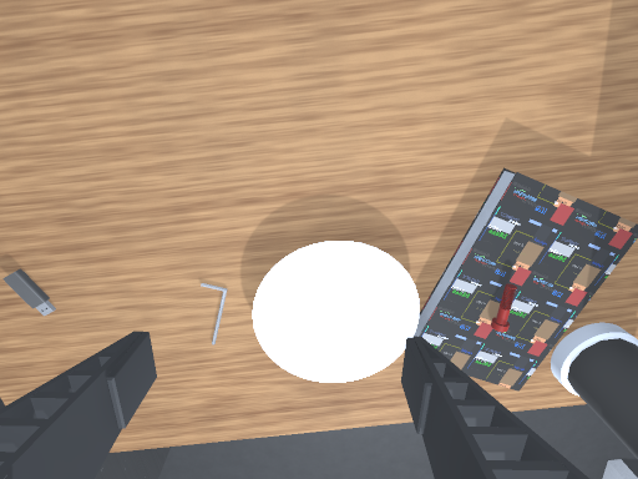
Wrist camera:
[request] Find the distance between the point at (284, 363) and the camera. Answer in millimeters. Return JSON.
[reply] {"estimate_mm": 357}
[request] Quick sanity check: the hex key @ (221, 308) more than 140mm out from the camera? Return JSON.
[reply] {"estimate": true}
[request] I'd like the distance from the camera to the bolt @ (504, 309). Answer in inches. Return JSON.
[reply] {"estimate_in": 12.8}
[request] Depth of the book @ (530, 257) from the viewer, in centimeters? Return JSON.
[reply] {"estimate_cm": 31.8}
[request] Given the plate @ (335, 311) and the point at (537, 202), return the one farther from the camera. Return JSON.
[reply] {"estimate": "plate @ (335, 311)"}
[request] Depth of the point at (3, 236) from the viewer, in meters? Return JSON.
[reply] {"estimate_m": 0.315}
